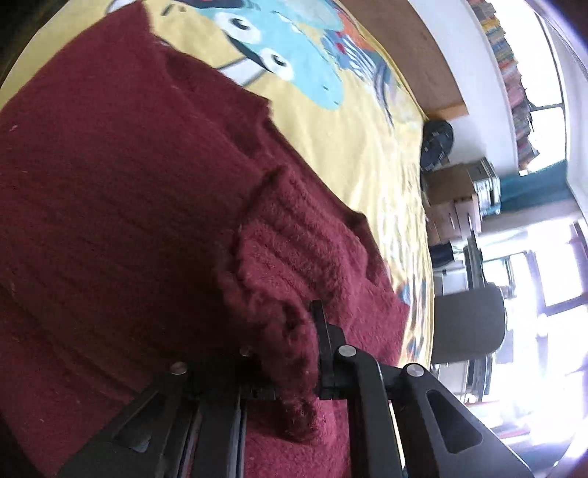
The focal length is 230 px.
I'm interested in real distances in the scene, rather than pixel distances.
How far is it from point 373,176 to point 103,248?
1.502 ft

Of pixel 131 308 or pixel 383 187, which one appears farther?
pixel 383 187

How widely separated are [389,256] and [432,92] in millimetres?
1466

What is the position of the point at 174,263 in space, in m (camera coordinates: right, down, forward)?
(-0.076, 0.011, 0.128)

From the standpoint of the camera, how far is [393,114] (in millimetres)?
834

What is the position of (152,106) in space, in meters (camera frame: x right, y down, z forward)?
(-0.110, -0.108, 0.123)

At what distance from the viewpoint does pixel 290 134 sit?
0.256 m

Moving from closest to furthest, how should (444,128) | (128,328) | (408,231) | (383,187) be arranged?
(128,328), (383,187), (408,231), (444,128)

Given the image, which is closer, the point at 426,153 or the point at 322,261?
the point at 322,261

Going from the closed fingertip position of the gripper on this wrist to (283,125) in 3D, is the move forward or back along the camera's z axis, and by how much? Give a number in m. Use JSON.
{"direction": "forward", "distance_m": 0.118}

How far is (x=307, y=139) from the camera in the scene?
278 mm

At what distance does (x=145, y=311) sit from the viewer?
109mm

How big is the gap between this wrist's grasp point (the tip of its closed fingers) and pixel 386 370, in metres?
0.070

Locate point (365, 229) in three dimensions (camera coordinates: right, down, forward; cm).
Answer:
(10.0, -2.5, 30.7)

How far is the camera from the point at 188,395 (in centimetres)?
5.5

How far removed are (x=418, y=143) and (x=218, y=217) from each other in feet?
4.458

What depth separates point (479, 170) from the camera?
1.318 m

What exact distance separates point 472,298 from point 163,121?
56.00 inches

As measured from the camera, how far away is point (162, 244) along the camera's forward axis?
4.89 inches

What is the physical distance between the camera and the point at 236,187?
0.550ft

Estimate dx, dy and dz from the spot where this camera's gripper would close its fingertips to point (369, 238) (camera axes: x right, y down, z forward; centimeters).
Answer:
(10.8, -4.6, 18.0)

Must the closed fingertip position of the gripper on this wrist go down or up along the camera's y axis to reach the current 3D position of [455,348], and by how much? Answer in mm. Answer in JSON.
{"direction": "down", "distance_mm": 516}

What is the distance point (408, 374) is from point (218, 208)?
0.152 metres

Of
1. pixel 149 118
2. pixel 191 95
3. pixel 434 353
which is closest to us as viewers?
pixel 149 118

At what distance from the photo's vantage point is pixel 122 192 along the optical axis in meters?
0.108

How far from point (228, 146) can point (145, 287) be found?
12.8 centimetres

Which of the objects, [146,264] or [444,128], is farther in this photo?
[444,128]
